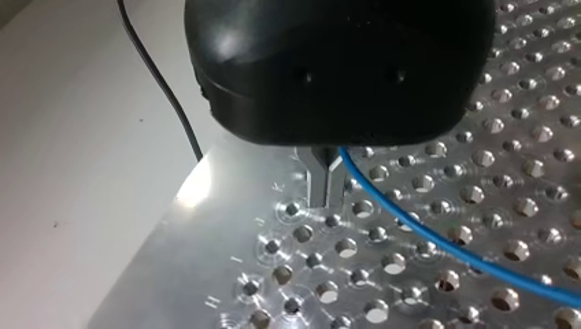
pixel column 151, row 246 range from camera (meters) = 0.197
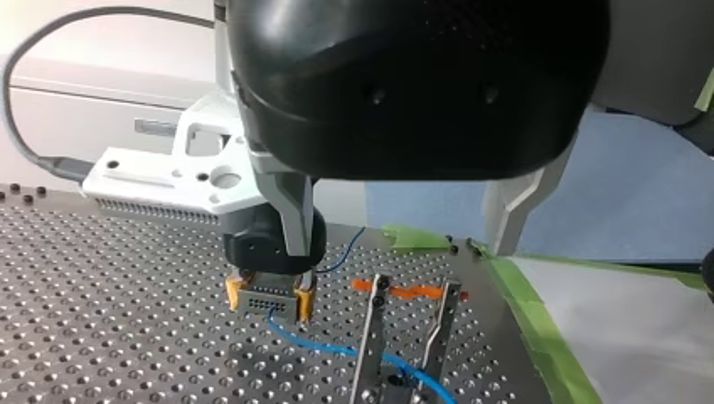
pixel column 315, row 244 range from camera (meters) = 0.355
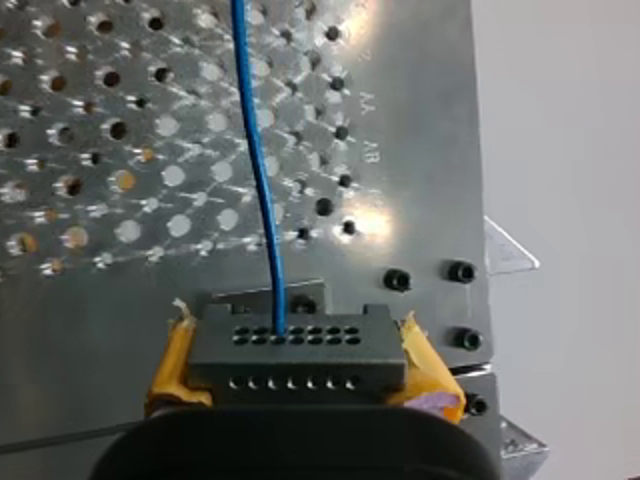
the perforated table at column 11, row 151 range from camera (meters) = 0.225
